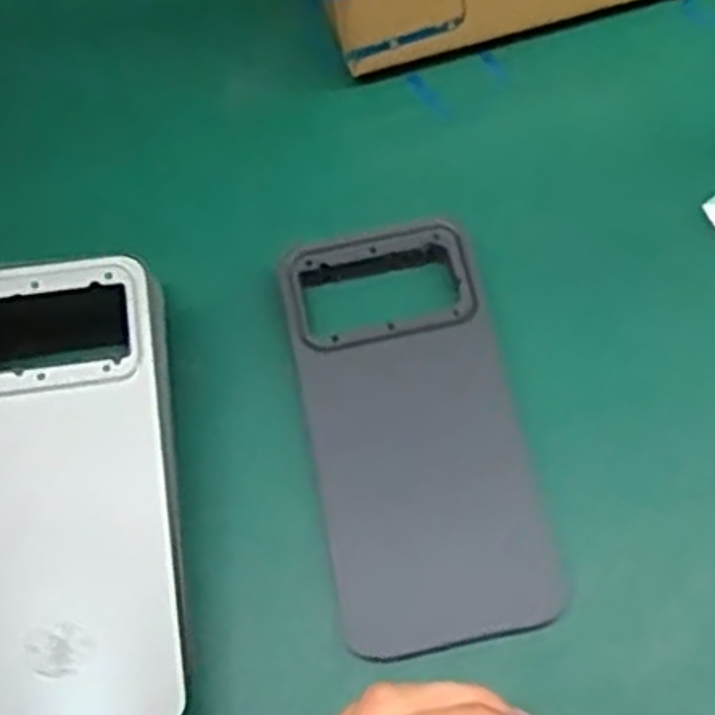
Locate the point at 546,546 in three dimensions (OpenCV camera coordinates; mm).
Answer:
(67, 67, 353)

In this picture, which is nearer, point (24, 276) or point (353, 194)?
point (24, 276)

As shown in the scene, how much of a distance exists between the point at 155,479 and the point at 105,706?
0.240 ft

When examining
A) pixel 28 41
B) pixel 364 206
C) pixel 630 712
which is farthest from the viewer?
pixel 28 41

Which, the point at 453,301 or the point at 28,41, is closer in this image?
the point at 453,301

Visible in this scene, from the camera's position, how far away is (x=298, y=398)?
375 millimetres

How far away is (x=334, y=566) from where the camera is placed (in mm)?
353

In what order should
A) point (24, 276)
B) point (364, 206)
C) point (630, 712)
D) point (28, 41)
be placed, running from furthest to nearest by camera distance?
1. point (28, 41)
2. point (364, 206)
3. point (24, 276)
4. point (630, 712)

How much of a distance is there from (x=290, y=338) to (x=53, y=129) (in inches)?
5.76

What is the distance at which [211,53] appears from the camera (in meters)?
0.456

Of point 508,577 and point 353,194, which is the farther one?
point 353,194

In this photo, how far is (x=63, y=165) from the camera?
430 mm

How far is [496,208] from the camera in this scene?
1.337 feet

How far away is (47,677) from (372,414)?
14.1 centimetres

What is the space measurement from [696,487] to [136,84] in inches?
11.21

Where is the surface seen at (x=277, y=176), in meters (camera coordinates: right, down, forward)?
(-0.032, -0.072, 0.420)

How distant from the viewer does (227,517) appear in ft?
1.190

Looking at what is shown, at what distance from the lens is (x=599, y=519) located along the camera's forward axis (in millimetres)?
357

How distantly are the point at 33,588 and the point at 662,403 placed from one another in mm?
231

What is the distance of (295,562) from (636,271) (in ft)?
0.562

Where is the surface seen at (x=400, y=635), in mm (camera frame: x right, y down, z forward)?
(15, 95, 342)

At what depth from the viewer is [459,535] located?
1.168 ft

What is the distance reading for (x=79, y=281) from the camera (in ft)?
1.172
